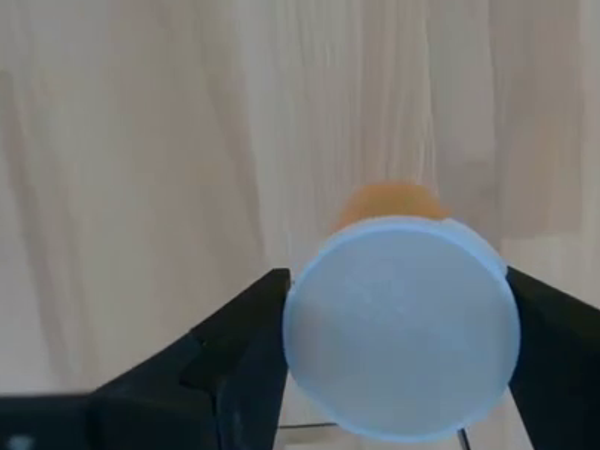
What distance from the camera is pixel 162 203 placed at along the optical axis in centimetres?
24.5

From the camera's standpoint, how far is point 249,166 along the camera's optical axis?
0.774 ft

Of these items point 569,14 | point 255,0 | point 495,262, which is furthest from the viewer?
point 569,14

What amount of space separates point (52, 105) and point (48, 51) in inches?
1.00

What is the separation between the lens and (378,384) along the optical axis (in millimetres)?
89

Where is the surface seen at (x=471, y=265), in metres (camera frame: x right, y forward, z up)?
(0.030, 0.082, -0.007)

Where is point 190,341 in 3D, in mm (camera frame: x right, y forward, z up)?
(-16, 74, -17)

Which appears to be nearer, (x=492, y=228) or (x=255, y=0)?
(x=255, y=0)

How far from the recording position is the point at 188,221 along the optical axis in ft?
0.80

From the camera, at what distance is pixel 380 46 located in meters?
0.22

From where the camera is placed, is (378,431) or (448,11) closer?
(378,431)

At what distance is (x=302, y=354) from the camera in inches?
3.55

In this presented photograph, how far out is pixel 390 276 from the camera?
84 mm

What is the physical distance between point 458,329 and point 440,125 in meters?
0.20

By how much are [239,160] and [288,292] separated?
149mm

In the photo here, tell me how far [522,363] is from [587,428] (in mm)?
19

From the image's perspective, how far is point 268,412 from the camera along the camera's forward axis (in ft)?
0.29

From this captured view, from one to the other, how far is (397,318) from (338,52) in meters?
0.17

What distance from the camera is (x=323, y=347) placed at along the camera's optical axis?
0.09 m

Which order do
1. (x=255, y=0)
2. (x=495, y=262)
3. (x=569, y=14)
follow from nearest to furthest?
(x=495, y=262)
(x=255, y=0)
(x=569, y=14)

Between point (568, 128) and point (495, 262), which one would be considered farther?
point (568, 128)

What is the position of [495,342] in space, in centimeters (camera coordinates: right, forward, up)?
(3.5, 8.4, -2.1)

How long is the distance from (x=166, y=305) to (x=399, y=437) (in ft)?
0.61
